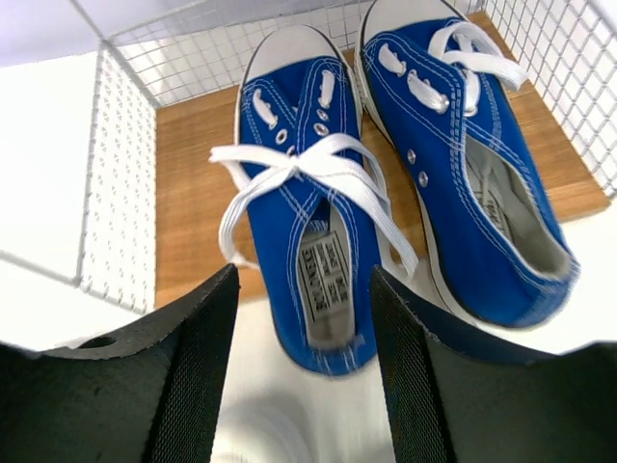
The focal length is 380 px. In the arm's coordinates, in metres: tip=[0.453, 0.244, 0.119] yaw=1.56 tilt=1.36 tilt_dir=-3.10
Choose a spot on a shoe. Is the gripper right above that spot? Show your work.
Shoe: at (315, 134)
Where the gripper would land: (339, 331)
Offset right in the image ≈ 0.001 m
Offset up in the image ≈ 0.089 m
Image right, in the arm's axes = (cos(yaw), sin(yaw)) = (cos(1.56), sin(1.56)) = (0.011, 1.000)
Image up, in the arm's axes = (-sin(yaw), cos(yaw)) = (-1.000, 0.011)
Move = offset right × image right + offset up × image up = 0.001 × (0.011, 1.000) + 0.089 × (-1.000, 0.011) = (-0.089, 0.002) m
Goal = tip + move = (0.453, 0.244) + (-0.089, 0.002) = (0.364, 0.246) m
Length of the move = √((-0.089)² + 0.002²) = 0.089 m
Lined up (within 0.02 m)? 0.089 ≥ 0.02, so no
